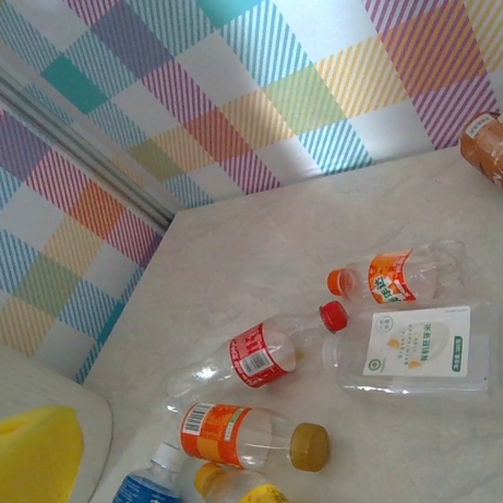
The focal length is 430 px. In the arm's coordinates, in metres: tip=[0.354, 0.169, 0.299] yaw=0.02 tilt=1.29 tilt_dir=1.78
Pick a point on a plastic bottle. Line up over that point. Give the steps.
Plastic bottle: at (146, 496)
Going straight down, the gripper lands: below the image
Gap right in the image ≈ -0.329 m
Gap up in the image ≈ 0.090 m
Image right, in the arm's axes = (cos(yaw), sin(yaw)) = (cos(0.02), sin(0.02)) = (1.000, 0.020)
Image up, in the arm's axes = (-sin(yaw), cos(yaw)) = (-0.020, 1.000)
Move = gap right * image right + gap up * image up = -0.329 * (1.000, 0.020) + 0.090 * (-0.020, 1.000) = (-0.331, 0.083) m
Target = tip + move = (0.354, 0.169) + (-0.331, 0.083) = (0.023, 0.252) m
Length of the move = sqrt((-0.331)^2 + 0.083^2) = 0.341 m
Lined up to begin with (within 0.02 m)? 0.341 >= 0.02, so no
